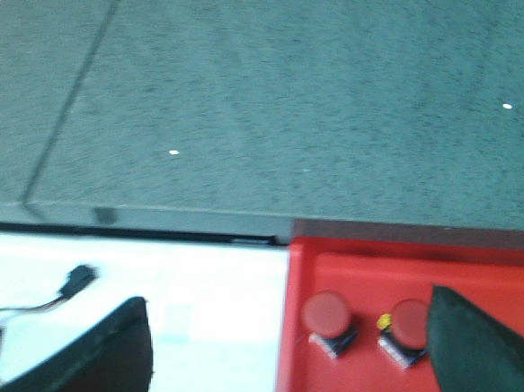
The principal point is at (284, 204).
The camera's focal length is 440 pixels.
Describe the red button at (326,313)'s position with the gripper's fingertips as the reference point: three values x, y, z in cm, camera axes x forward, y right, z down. (23.2, 3.0, 5.4)
